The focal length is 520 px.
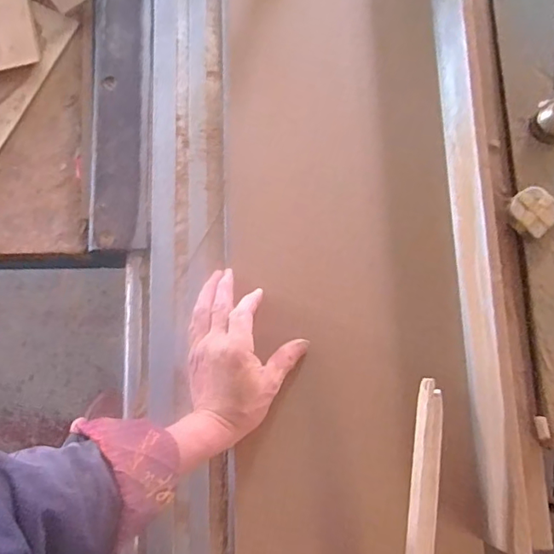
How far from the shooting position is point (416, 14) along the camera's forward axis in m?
0.663

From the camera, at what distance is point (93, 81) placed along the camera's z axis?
2.102 ft

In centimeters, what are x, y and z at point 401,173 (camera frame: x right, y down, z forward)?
(13.3, -10.9, 58.8)

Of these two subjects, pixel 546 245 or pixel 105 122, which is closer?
pixel 546 245

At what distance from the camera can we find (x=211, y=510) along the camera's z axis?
0.505 m

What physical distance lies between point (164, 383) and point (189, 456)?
0.121 metres

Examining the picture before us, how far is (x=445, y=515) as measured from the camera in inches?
20.33

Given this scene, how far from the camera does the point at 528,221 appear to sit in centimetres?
53.4

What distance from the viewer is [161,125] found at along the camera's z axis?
0.615m

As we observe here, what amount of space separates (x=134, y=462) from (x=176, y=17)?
525 millimetres

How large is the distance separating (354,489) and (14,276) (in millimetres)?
1234

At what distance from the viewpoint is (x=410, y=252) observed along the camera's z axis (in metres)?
0.572

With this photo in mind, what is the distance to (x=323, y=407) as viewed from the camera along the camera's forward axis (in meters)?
0.530

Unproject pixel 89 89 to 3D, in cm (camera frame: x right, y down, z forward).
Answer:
(-23.0, -22.6, 65.1)

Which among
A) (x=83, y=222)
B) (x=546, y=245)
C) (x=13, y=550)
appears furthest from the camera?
(x=83, y=222)

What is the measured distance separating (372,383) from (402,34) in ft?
1.335

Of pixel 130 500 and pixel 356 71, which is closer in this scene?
pixel 130 500

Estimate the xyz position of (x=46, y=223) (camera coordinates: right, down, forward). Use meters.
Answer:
(-0.272, -0.061, 0.610)

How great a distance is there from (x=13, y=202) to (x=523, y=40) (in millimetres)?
599

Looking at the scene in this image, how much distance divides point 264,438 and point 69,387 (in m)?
0.989

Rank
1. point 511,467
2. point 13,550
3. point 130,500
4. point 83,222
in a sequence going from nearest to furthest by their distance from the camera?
1. point 13,550
2. point 130,500
3. point 511,467
4. point 83,222

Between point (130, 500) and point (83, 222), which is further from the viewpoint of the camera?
point (83, 222)

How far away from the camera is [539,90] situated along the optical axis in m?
0.589
